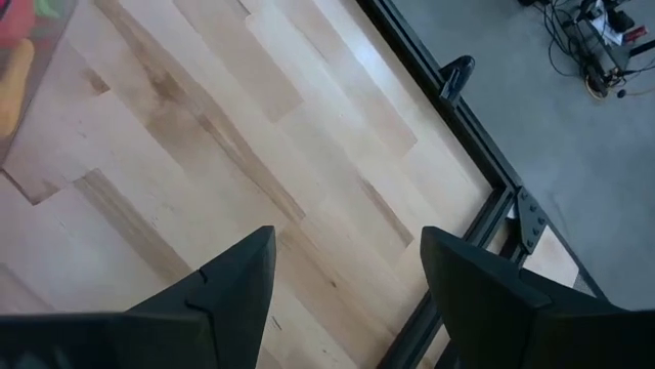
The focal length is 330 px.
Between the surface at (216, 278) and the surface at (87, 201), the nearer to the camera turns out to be the surface at (216, 278).
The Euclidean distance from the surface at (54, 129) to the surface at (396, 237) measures 299 mm.
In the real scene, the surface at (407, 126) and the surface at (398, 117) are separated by 15 mm, point to point.
